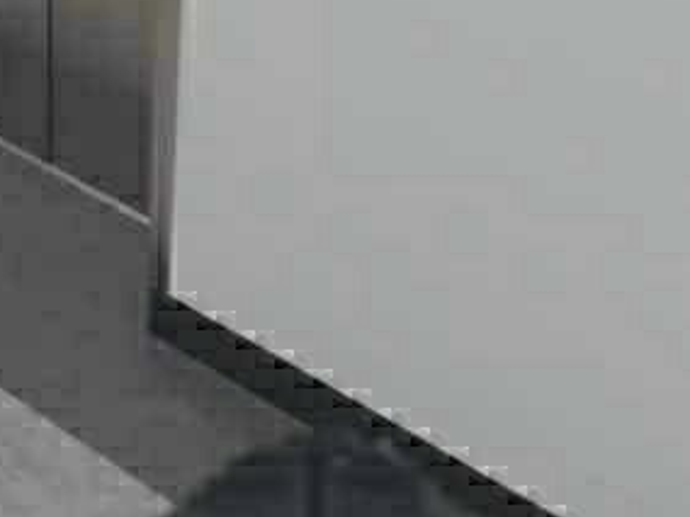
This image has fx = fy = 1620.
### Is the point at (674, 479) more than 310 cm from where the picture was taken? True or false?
false

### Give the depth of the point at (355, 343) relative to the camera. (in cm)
196.2 cm

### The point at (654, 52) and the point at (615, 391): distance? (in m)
0.369 m

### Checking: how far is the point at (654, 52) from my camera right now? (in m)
1.563 m

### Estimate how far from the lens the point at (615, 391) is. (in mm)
1713 mm

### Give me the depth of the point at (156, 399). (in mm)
2089 mm

